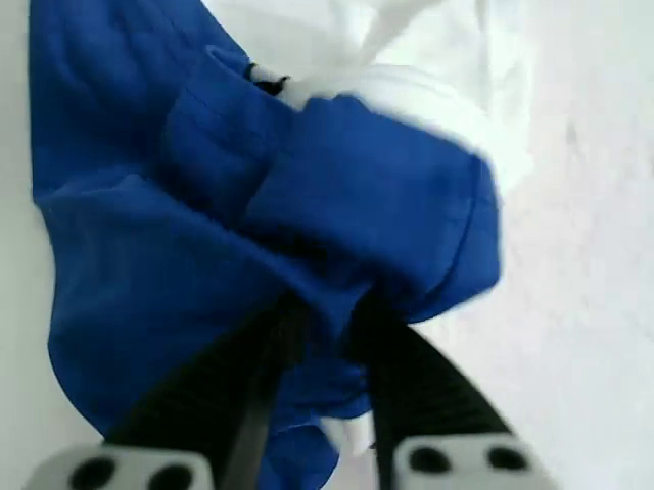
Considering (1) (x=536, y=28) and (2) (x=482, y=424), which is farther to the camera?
(1) (x=536, y=28)

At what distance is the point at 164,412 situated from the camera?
88mm

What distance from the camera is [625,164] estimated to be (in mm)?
219

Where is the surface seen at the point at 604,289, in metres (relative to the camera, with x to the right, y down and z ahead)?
(0.139, 0.022, 0.233)

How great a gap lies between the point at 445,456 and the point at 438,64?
177 millimetres

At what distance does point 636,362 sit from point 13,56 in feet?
1.163

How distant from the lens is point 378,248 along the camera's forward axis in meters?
0.120

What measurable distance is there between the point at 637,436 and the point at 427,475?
23.9cm

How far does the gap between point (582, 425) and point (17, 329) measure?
31.8cm

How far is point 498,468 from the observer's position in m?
0.074

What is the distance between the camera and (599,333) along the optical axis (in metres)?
0.237

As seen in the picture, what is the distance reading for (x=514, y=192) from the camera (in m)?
0.229

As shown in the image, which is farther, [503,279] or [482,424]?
[503,279]

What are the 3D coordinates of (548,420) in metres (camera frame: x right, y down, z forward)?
(0.120, 0.094, 0.251)

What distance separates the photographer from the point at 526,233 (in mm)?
232

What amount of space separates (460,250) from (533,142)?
127 millimetres

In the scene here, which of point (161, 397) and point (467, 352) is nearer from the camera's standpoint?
point (161, 397)

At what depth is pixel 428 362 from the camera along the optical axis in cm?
10.2

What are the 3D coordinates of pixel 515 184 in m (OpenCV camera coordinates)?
(0.092, -0.030, 0.226)

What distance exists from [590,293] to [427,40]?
0.148 meters

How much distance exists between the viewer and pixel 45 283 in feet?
0.834
